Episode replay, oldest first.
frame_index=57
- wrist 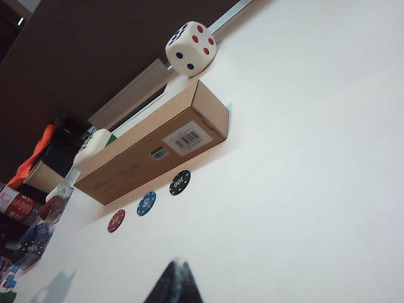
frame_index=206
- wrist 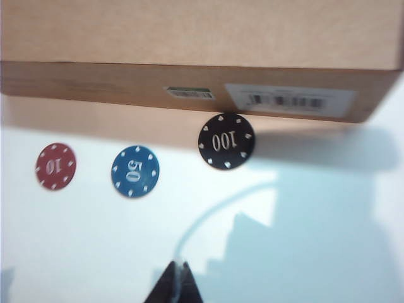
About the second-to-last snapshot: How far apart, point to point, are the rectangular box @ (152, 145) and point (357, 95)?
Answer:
258 millimeters
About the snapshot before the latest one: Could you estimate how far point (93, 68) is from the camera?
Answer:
848 millimeters
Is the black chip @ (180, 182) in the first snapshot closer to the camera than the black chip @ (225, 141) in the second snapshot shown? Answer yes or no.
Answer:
no
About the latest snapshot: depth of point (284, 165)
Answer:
175 millimeters
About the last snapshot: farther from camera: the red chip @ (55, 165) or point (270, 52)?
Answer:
the red chip @ (55, 165)
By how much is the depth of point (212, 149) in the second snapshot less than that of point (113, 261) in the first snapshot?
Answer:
191 millimeters
